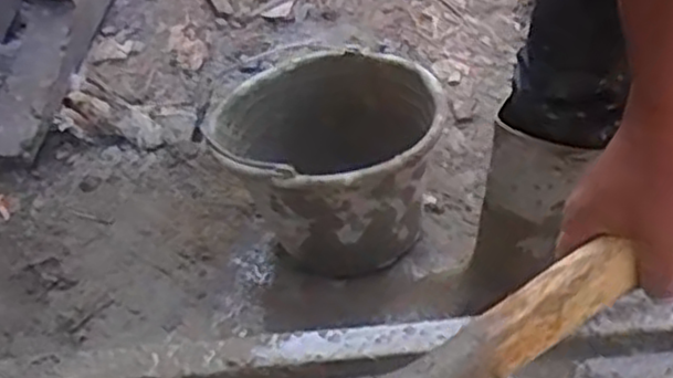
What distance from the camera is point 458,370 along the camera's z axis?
457 mm

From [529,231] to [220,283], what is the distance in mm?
422

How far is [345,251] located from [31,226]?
0.499 m

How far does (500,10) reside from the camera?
1.524 m

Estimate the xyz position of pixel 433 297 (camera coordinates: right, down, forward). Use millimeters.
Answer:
(120, 134, 985)

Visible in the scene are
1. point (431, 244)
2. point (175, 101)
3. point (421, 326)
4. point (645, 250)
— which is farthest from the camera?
point (175, 101)

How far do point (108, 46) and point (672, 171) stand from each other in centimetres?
121.8

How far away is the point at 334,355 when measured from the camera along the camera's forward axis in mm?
849

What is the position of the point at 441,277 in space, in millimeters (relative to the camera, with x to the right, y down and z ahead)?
(133, 113, 1014)

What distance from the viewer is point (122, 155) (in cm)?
126.8

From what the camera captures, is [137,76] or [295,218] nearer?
[295,218]

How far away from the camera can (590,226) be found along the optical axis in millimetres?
479

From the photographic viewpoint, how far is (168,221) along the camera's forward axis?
117.9cm

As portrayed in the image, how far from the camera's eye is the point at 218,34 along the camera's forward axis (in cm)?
150.2

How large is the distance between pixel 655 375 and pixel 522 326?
449 millimetres

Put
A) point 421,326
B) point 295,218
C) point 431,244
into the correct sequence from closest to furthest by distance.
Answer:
1. point 421,326
2. point 295,218
3. point 431,244

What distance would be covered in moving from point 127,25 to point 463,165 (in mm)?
720

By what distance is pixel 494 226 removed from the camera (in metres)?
0.925

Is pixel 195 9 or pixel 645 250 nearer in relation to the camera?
pixel 645 250

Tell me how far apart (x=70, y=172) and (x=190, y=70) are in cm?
29.9

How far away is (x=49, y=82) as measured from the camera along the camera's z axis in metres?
1.313

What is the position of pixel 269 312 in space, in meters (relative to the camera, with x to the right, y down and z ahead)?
(-0.088, 0.160, 1.035)

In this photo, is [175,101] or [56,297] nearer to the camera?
[56,297]
